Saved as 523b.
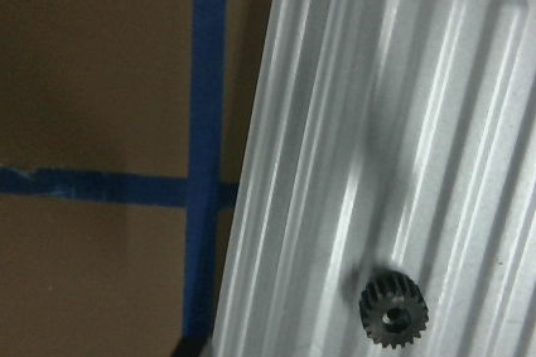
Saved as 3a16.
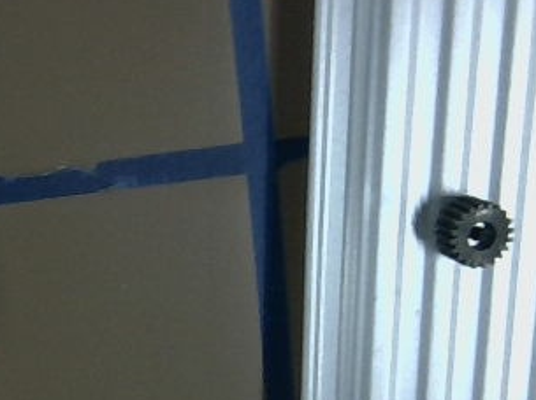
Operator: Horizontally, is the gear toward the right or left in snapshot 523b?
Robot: right
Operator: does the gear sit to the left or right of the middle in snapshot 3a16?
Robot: right
